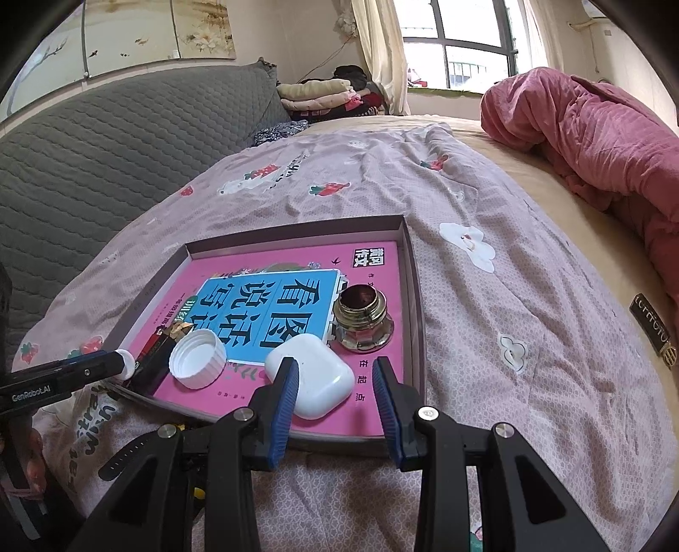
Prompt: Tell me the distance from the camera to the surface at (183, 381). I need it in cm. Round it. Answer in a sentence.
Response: Looking through the camera, the surface at (183, 381) is about 17 cm away.

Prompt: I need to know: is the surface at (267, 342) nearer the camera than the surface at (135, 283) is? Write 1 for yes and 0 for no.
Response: 1

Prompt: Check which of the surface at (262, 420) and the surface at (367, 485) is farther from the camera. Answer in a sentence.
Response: Of the surface at (262, 420) and the surface at (367, 485), the one farther from the camera is the surface at (367, 485).

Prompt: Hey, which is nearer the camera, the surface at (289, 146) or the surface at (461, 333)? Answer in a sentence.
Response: In the comparison between the surface at (289, 146) and the surface at (461, 333), the closer to the camera is the surface at (461, 333).

